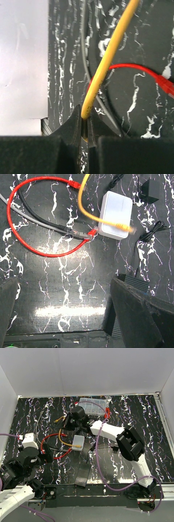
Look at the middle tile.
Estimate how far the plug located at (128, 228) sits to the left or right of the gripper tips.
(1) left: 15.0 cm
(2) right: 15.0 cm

2

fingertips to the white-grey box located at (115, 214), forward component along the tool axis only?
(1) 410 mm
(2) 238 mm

2

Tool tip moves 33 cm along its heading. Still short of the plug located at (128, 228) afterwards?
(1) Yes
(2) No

2

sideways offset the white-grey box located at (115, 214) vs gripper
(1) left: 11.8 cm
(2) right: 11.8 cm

2

